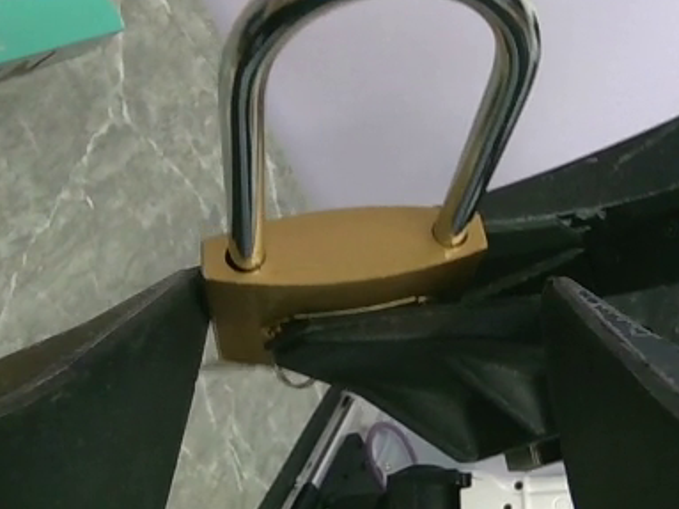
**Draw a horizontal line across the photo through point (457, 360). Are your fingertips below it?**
No

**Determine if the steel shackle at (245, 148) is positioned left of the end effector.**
Yes

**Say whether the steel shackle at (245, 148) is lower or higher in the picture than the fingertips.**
Higher

